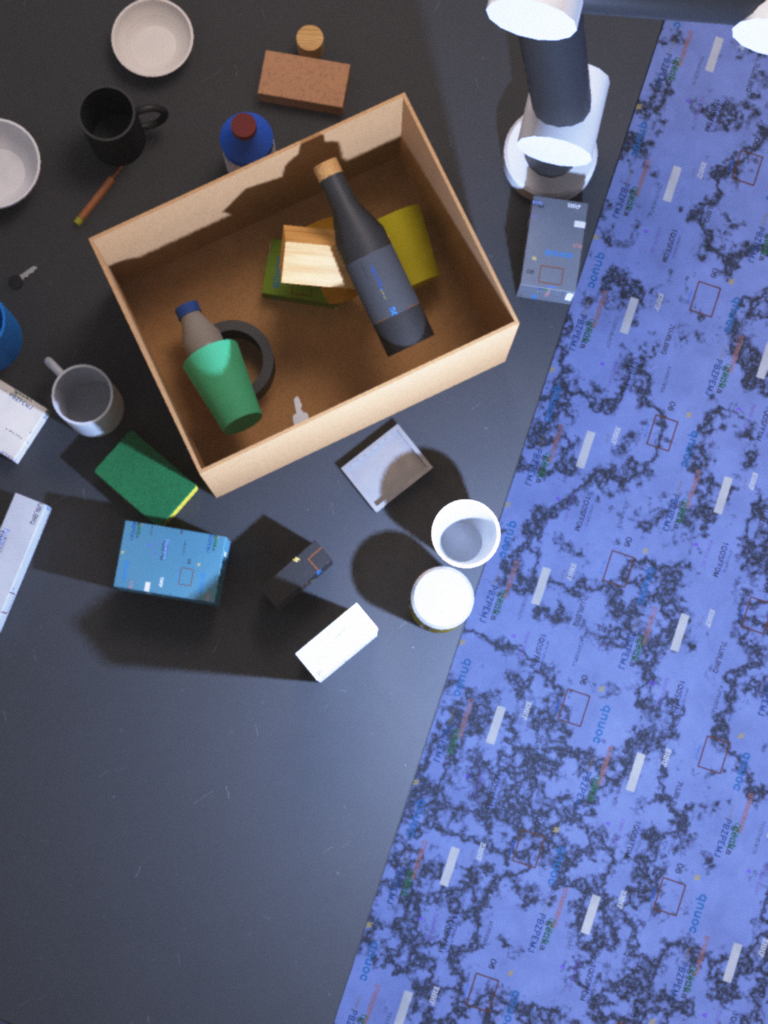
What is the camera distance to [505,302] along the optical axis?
2022 millimetres

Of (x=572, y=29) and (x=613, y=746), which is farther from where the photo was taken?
(x=613, y=746)

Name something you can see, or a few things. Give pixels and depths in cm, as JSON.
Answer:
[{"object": "cup", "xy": [465, 533], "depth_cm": 220.9}]

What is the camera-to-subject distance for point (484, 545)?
7.173ft

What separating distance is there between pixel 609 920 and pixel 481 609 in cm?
54.5

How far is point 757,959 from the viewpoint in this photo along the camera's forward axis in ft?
9.466

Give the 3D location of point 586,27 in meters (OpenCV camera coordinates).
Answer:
(0.260, -0.623, 2.289)

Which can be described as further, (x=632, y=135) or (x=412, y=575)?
(x=632, y=135)

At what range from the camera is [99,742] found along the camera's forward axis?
218.0cm

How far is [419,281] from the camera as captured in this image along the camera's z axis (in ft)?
7.155

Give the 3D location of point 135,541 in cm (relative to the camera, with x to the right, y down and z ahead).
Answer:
(-29.9, 3.5, 213.9)

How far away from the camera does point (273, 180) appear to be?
6.964 feet

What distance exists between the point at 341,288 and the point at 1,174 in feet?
1.540

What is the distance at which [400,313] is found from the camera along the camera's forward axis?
2.026 m

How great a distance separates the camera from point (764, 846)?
290.6cm

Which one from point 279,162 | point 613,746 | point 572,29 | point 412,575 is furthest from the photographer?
point 613,746

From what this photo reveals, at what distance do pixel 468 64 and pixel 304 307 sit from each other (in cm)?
38.1

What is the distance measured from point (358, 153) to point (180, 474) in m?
0.449
